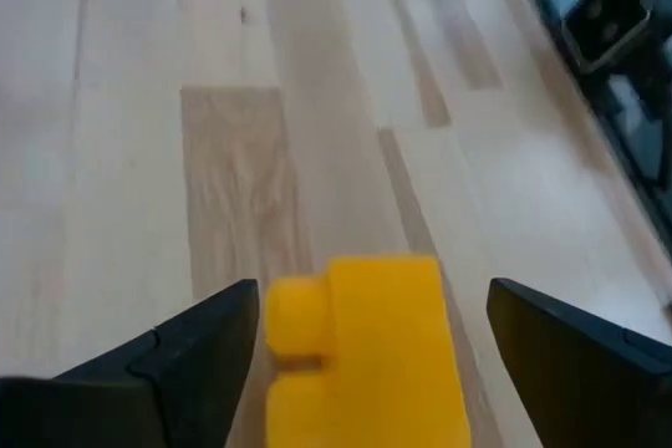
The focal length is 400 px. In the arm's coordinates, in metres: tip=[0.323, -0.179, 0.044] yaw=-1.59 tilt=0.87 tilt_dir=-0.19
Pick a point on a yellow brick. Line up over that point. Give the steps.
Yellow brick: pixel (366, 349)
Spot straight below the gripper: (369, 312)
Offset right in the image ~ 0.000 m
Offset up in the image ~ -0.010 m
Image right, in the arm's axes = (cos(yaw), sin(yaw)) = (cos(-1.59), sin(-1.59)) = (-0.019, -1.000)
Image up, in the arm's axes = (-sin(yaw), cos(yaw)) = (1.000, -0.019)
Move = offset right * image right + offset up * image up = 0.000 * (-0.019, -1.000) + (-0.010) * (1.000, -0.019) = (-0.010, 0.000) m
Target = tip + move = (0.323, -0.179) + (-0.010, 0.000) = (0.313, -0.179) m
Length of the move = sqrt((-0.010)**2 + 0.000**2) = 0.010 m
Lined up to begin with (within 0.02 m)? 0.010 < 0.02, so yes
